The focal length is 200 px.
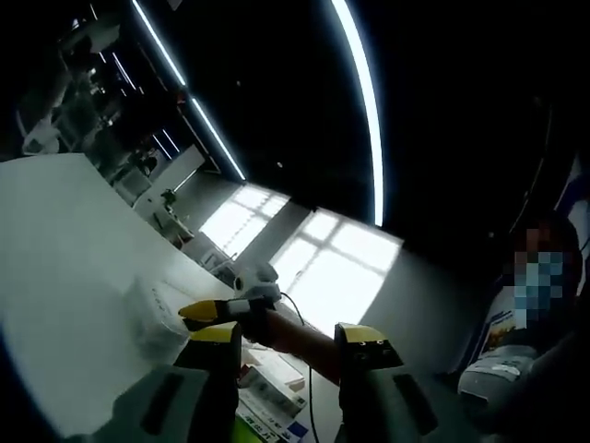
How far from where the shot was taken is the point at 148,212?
2.743 meters

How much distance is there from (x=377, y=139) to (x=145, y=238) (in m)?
1.891

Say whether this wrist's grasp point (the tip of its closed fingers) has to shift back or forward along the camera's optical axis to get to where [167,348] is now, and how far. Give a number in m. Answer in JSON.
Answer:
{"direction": "forward", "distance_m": 0.078}

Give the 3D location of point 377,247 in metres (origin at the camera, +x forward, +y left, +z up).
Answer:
(2.776, -1.303, -0.197)

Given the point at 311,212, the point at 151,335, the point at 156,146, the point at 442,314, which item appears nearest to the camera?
the point at 151,335

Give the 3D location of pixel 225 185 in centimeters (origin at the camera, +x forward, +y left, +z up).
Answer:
(517.3, 186.8, 137.2)

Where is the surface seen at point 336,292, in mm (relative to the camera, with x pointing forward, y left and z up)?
(2614, -618, -800)

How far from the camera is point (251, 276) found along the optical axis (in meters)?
0.335

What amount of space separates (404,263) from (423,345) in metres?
1.206

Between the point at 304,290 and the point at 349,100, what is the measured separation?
8.504 ft

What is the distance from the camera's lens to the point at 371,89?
114.0 centimetres

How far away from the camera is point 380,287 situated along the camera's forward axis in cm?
240.1

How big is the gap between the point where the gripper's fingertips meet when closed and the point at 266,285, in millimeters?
209

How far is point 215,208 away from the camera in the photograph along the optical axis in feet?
15.372

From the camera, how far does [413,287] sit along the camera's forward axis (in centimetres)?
219.6

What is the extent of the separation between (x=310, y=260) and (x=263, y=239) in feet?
3.455

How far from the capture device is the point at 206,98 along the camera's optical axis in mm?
3040

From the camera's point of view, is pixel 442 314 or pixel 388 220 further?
pixel 388 220

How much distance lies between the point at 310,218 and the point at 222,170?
11.410ft

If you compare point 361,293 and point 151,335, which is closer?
point 151,335

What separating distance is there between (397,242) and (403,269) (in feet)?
1.593

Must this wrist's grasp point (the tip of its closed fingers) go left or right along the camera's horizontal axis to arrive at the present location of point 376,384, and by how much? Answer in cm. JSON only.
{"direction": "right", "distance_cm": 3.2}

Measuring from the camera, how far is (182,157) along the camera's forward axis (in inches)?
197.21

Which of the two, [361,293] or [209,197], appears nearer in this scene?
[361,293]

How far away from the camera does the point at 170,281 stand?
0.500 metres

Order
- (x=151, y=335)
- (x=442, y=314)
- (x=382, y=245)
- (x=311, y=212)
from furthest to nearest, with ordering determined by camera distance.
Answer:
(x=311, y=212) > (x=382, y=245) > (x=442, y=314) > (x=151, y=335)

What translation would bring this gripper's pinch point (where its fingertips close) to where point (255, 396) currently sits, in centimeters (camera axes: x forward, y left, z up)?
(10.3, 5.4, -20.5)
